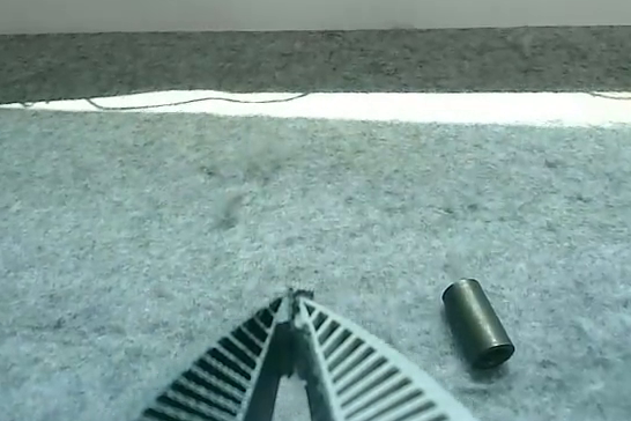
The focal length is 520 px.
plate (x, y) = plate not visible
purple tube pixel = purple tube not found
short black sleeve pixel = (477, 323)
